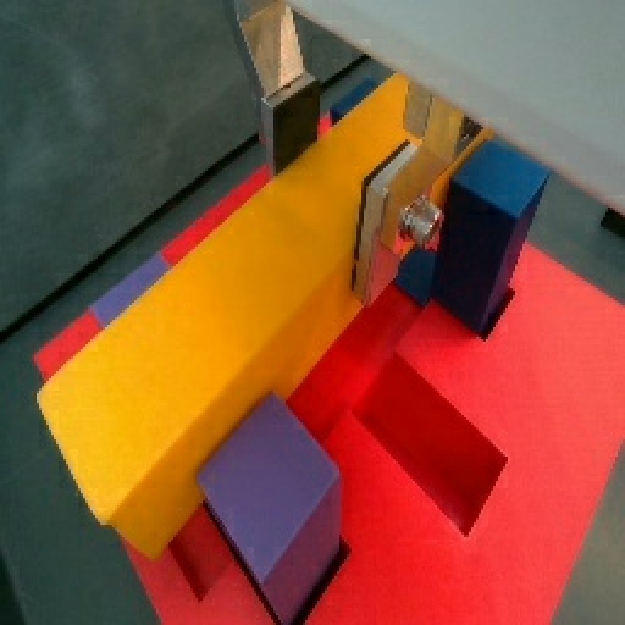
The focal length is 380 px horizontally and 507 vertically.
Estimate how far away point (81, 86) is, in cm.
29.6
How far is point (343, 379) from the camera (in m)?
0.197
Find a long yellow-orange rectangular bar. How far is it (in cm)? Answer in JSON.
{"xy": [233, 355], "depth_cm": 10.3}
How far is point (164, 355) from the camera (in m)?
0.102
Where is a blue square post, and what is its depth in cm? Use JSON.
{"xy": [494, 225], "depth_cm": 15.7}
